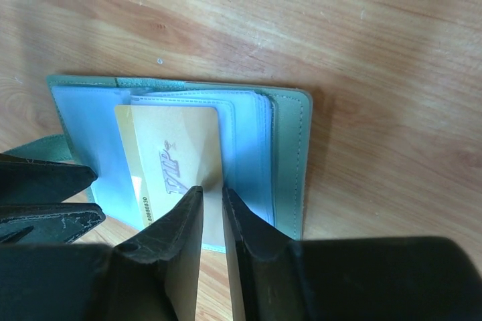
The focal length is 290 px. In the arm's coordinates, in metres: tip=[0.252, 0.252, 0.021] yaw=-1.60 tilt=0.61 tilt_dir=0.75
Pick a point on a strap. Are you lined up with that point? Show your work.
Strap: pixel (49, 150)
Going straight down, the gripper lands at: (207, 191)
Error right in the image ≈ -0.125 m
Error up in the image ≈ 0.000 m
Image right, in the arm's axes = (cos(yaw), sin(yaw)) = (cos(-1.60), sin(-1.60)) = (-0.029, -1.000)
Image up, in the arm's axes = (-sin(yaw), cos(yaw)) = (1.000, -0.029)
Move = error right × image right + error up × image up = -0.125 × (-0.029, -1.000) + 0.000 × (1.000, -0.029) = (0.004, 0.125) m
Goal = tip + move = (0.252, 0.252) + (0.004, 0.125) = (0.256, 0.377) m
Distance to move = √(0.004² + 0.125²) = 0.125 m
Lined up (within 0.02 m)? 0.125 ≥ 0.02, so no
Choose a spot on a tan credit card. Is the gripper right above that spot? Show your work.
Tan credit card: pixel (169, 134)
Going straight down, the gripper lands at: (207, 191)
Error right in the image ≈ -0.020 m
Error up in the image ≈ 0.029 m
Image right, in the arm's axes = (cos(yaw), sin(yaw)) = (cos(-1.60), sin(-1.60)) = (-0.029, -1.000)
Image up, in the arm's axes = (-sin(yaw), cos(yaw)) = (1.000, -0.029)
Move = error right × image right + error up × image up = -0.020 × (-0.029, -1.000) + 0.029 × (1.000, -0.029) = (0.030, 0.019) m
Goal = tip + move = (0.252, 0.252) + (0.030, 0.019) = (0.282, 0.271) m
Distance to move = √(0.030² + 0.019²) = 0.036 m
Lined up (within 0.02 m)? 0.036 ≥ 0.02, so no
